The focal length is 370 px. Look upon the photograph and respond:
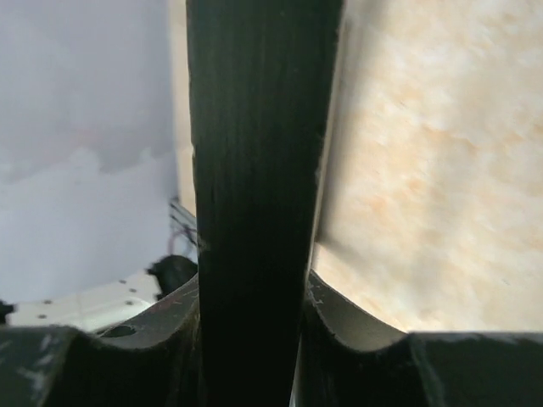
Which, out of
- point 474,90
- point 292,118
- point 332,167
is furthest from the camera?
point 332,167

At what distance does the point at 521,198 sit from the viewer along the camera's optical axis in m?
0.26

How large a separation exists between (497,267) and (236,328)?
0.27 metres

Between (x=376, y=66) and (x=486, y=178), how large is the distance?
0.14 meters

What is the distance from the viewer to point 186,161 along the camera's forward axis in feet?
2.55

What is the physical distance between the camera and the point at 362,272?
40.6 cm

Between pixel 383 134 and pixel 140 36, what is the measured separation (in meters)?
0.61

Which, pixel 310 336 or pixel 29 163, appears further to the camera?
pixel 29 163

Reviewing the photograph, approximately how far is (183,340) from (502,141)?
0.28m

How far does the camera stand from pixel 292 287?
75 millimetres

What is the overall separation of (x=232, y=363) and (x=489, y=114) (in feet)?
0.89

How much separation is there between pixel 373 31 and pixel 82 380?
367 millimetres

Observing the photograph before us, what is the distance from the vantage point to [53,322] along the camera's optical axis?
1.567ft

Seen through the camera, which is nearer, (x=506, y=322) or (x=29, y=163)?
(x=506, y=322)

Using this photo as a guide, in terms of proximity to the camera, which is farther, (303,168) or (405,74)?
(405,74)

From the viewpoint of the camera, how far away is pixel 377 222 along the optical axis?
0.37 meters

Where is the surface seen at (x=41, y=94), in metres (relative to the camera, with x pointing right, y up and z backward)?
(-0.433, 0.205, -0.680)

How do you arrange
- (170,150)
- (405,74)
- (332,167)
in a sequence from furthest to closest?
(170,150), (332,167), (405,74)

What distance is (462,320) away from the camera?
1.033 feet

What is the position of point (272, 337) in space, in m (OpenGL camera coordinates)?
(0.000, -0.029, -0.080)

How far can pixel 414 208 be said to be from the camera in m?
0.34

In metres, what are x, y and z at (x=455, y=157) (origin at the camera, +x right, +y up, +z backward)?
(0.148, 0.037, -0.296)

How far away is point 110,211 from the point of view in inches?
32.41
